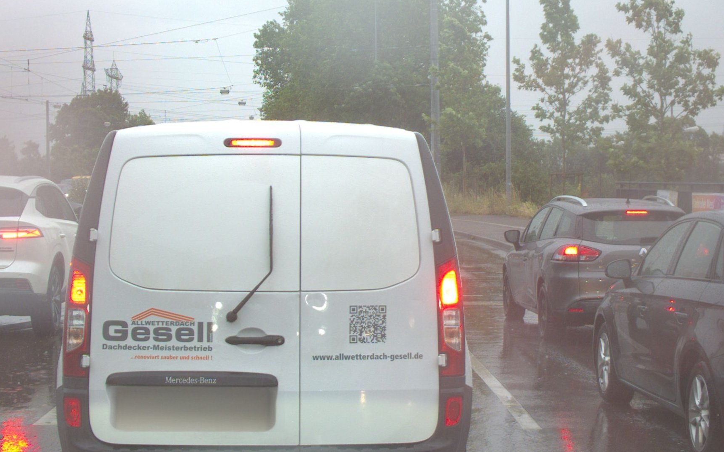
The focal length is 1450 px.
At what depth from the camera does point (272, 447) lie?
5719mm

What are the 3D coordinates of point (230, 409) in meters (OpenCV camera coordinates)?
(-0.52, 0.72, 5.73)

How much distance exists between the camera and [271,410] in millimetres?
5771

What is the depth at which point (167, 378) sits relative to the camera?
5753mm

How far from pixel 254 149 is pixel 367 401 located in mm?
1101

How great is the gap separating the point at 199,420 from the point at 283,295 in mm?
589

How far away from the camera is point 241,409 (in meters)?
5.72

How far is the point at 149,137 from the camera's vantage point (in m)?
5.87

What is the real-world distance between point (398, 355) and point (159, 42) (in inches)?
61.7

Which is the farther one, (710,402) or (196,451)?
(710,402)

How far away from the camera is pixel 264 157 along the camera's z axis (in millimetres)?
6276

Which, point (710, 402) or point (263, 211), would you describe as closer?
point (263, 211)

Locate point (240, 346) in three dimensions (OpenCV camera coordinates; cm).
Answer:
(-49, 48, 578)

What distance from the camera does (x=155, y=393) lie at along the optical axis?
574cm

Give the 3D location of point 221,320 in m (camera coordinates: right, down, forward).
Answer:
(-0.56, 0.37, 5.76)

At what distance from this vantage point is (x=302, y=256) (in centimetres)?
576

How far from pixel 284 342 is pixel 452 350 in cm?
67

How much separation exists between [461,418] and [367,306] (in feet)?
1.93

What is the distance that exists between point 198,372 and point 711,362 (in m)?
3.12

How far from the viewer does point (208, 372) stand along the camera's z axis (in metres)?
5.75
